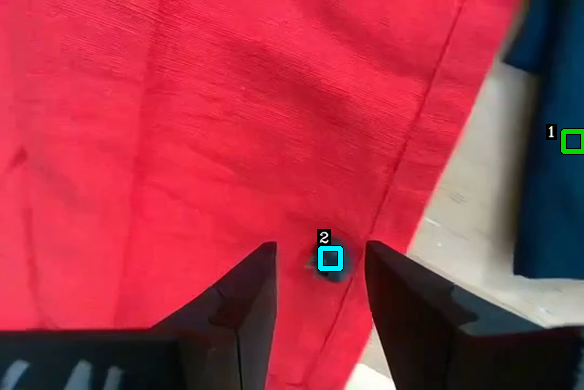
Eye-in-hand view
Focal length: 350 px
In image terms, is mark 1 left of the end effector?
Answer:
No
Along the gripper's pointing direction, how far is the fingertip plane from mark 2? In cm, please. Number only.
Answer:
1.1
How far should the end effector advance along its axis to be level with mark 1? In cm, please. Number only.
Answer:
0.6
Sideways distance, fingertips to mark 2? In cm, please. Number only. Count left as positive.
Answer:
-0.3
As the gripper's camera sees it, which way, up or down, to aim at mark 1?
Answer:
up
